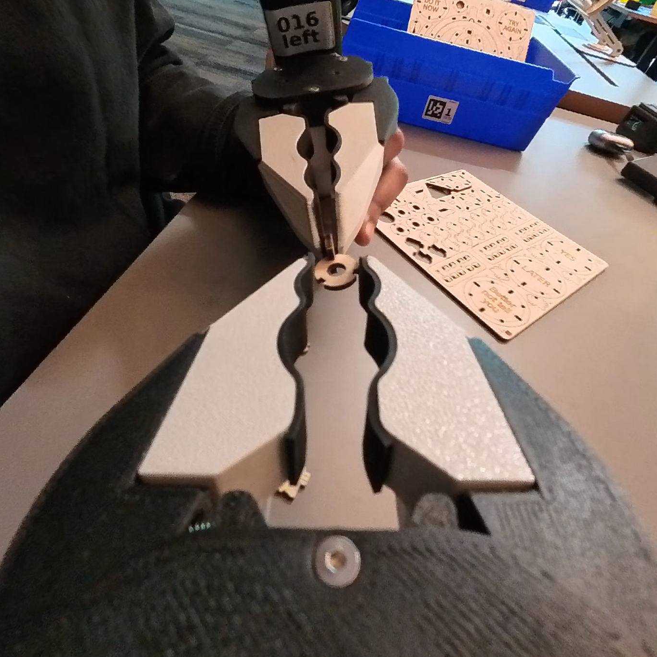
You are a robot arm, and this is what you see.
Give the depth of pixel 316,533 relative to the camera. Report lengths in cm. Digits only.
5.6
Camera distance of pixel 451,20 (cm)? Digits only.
53.9
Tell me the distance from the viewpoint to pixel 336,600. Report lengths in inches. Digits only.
2.0
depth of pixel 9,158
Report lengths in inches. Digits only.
7.5
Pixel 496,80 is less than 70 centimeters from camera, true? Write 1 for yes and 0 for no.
1
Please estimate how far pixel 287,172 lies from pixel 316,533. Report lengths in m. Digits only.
0.156
